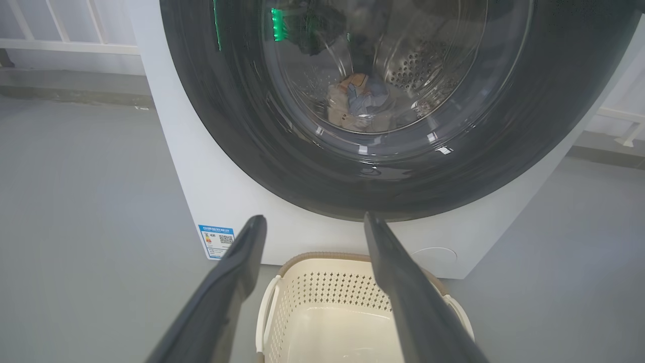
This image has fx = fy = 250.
Question: Is the point at (58, 88) less than 0.5m from the camera? True or false?
Answer: False

Question: Where in the image do you see the washing machine door, and how far from the camera (in m)?
Answer: (252, 125), 0.306m

Question: Compute the norm of the vector from the point at (358, 271) to the point at (176, 69). Use m.
Answer: 0.412m

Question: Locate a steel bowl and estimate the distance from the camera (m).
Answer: There isn't a steel bowl in this view.

Question: Report the depth value at the white rail near (65, 48). Use m.
Answer: 0.777m

